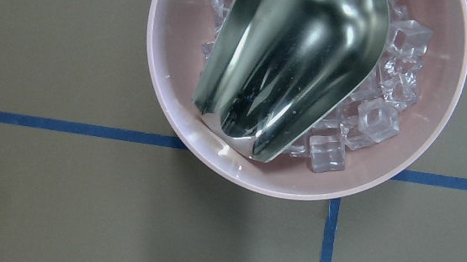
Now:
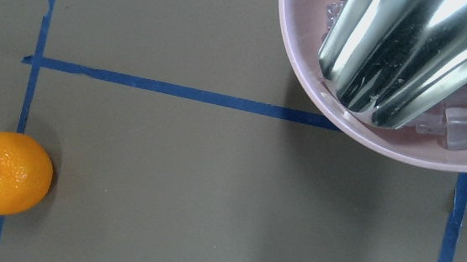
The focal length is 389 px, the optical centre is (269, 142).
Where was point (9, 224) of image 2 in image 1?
out of view
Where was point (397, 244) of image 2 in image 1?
[285, 252]
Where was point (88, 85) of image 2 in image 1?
out of view
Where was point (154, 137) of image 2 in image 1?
[41, 173]
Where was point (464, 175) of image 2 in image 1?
hidden
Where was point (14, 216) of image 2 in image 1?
out of view
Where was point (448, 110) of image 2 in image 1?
[312, 138]
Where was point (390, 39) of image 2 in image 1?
[256, 79]
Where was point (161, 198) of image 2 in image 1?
[55, 234]
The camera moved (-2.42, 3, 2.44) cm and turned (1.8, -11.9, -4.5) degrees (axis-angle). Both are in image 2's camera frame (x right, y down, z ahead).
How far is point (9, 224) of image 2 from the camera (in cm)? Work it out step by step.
Same point in image 1: out of view, so can't triangulate
Depth: about 38.4 cm
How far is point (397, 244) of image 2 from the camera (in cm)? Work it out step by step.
Same point in image 1: (285, 252)
Lens distortion: small
With the camera's turn undone = (285, 252) rotated by (-1.8, 11.9, 4.5) degrees = (359, 273)
Disparity in x = 359 - 397 = -38 px
Pixels from centre = 359 - 269 = 90 px
Depth = (focal length * move right - pixels from centre * move ahead) / disparity = (389 * (-2.42) - 90 * 2.44) / (-38) = (-941.38 - 219.6) / (-38) = -1160.98 / (-38) = 30.6 cm
